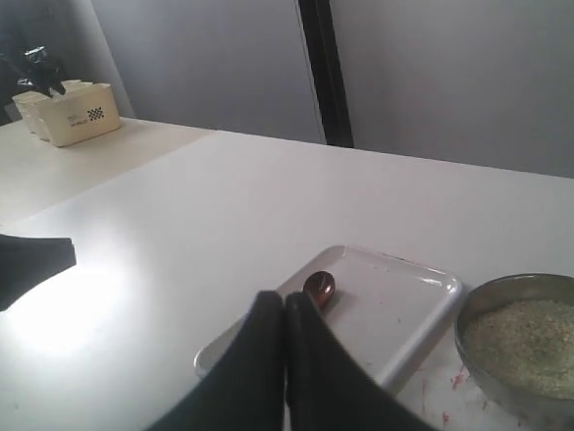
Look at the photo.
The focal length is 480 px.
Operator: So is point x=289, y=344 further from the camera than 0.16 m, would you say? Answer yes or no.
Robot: No
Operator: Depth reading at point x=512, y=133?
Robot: Approximately 1.12 m
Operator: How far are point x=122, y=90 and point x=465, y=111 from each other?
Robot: Approximately 1.82 m
